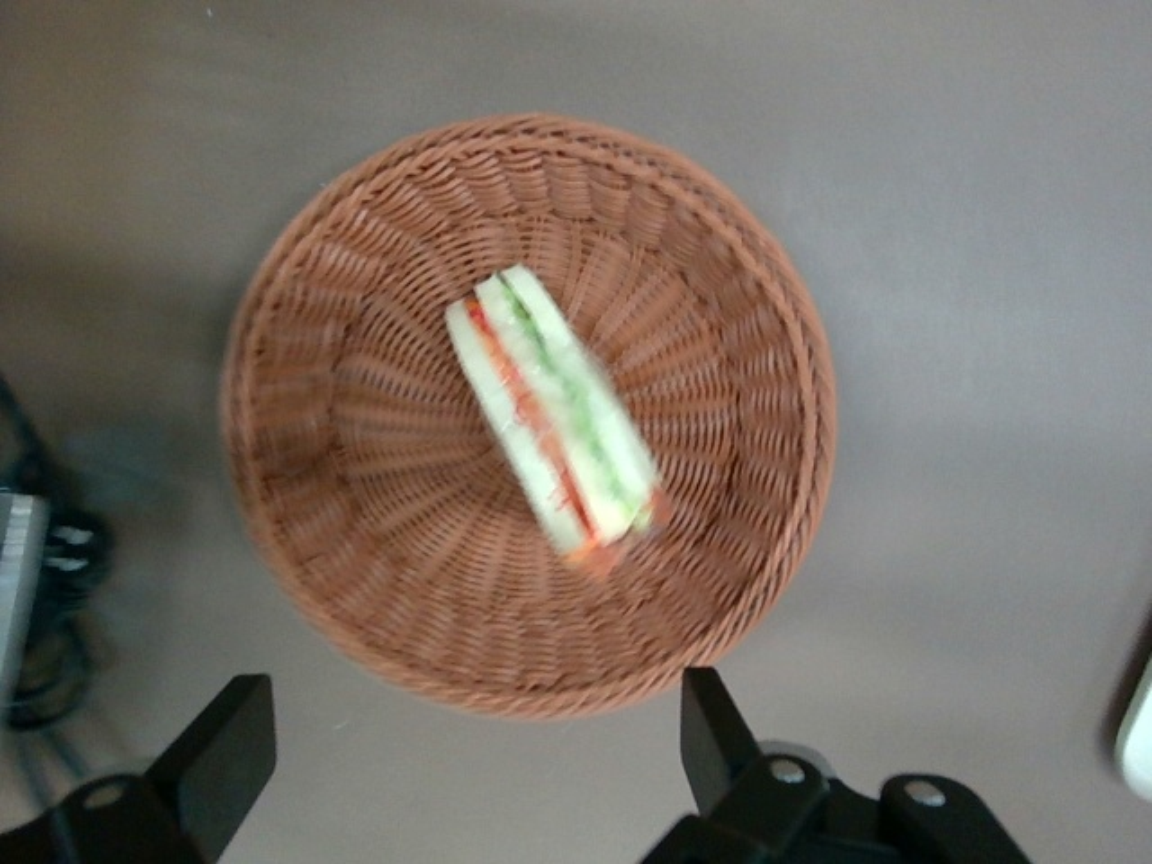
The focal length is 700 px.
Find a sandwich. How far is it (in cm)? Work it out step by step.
Location: (555, 407)
Opposite edges: (500, 444), (608, 387)
Span in the image = √((608 − 500)² + (444 − 387)²) = 122 px
True span ≈ 5.1 cm
Depth = focal length × true span ÷ span in the image = 700 × 5.1 ÷ 122 = 29.3 cm
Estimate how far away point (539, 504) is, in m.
0.275
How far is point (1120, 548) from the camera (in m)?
0.399
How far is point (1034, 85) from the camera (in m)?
0.346
